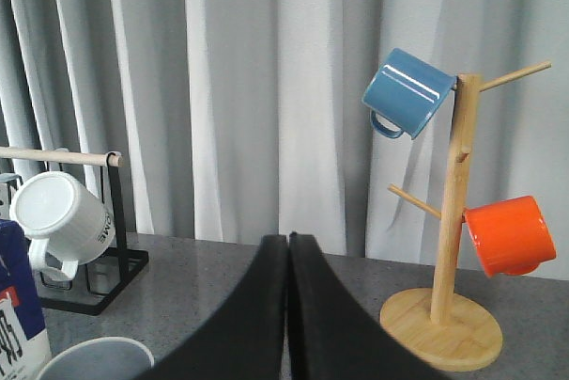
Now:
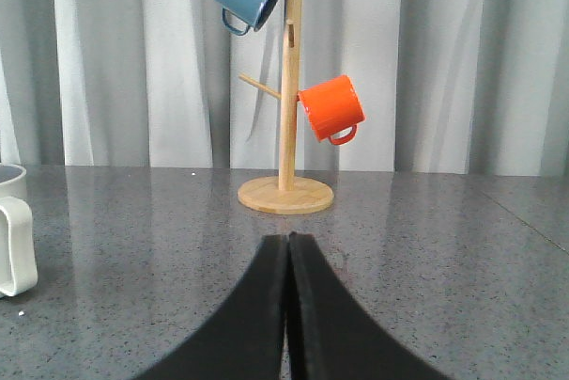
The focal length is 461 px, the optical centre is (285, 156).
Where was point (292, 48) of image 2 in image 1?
[460, 163]
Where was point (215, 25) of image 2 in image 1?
[356, 98]
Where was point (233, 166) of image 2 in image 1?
[369, 254]
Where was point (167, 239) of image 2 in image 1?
out of view
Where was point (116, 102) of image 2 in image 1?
[247, 178]
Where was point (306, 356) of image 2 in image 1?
on the gripper
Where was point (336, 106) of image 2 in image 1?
[519, 242]
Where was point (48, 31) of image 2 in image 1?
[183, 104]
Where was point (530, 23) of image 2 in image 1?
out of view
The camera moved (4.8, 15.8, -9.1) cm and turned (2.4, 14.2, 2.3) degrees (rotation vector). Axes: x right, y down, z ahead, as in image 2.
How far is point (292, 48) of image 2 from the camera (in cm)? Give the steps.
Same point in image 1: (460, 163)
Lens distortion: small
With the camera's turn undone = (460, 163) rotated by (-2.4, -14.2, -2.3) degrees = (339, 177)
Shift in y = 177 - 48 = 129 px
Pixels from centre = 177 - 156 = 21 px
Depth = (focal length * move down - pixels from centre * move ahead) / shift = (461 * 15.8 - 21 * (-9.1)) / 129 = (7283.8 - (-191.1)) / 129 = 7474.9 / 129 = 57.9 cm
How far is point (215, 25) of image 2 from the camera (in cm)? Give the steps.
Same point in image 1: (356, 98)
Lens distortion: small
With the camera's turn undone = (356, 98) rotated by (-2.4, -14.2, -2.3) degrees = (239, 117)
Shift in y = 117 - 25 = 92 px
Pixels from centre = 117 - 156 = -39 px
Depth = (focal length * move down - pixels from centre * move ahead) / shift = (461 * 15.8 - (-39) * (-9.1)) / 92 = (7283.8 - 354.9) / 92 = 6928.9 / 92 = 75.3 cm
